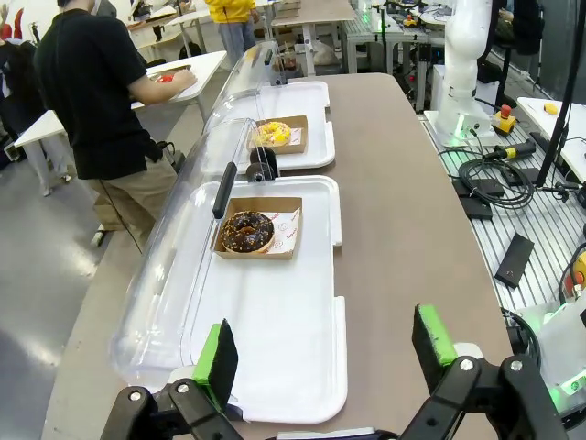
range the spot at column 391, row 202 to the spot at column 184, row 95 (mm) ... 924
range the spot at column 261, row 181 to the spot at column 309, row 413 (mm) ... 445
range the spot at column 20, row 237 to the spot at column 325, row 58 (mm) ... 3045
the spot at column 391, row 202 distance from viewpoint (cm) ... 62.0
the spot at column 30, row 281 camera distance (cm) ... 171.8
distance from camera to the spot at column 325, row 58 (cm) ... 272.8
